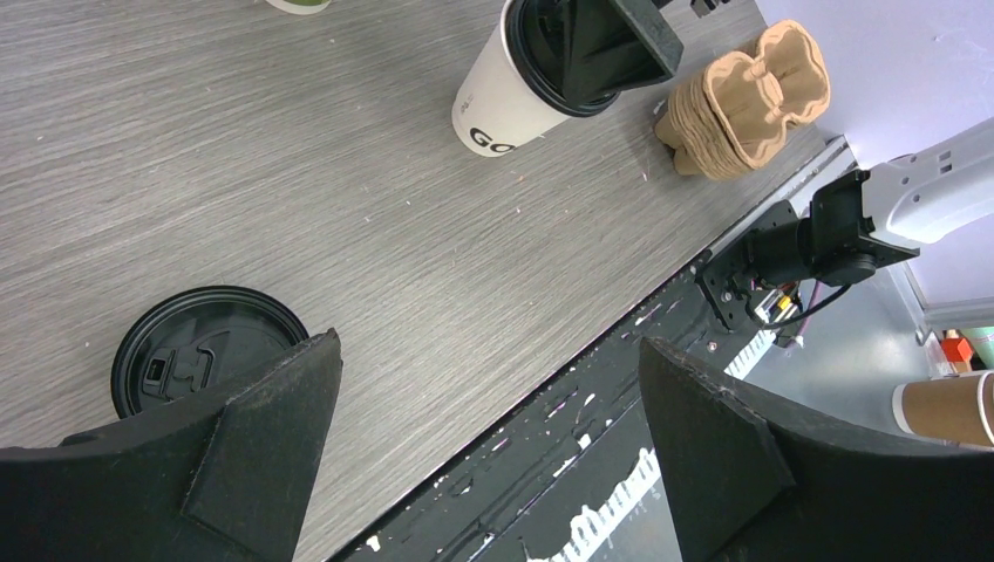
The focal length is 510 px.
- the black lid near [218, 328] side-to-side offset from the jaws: 15 centimetres left
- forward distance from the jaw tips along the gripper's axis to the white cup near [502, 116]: 23 centimetres
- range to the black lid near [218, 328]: 27 centimetres
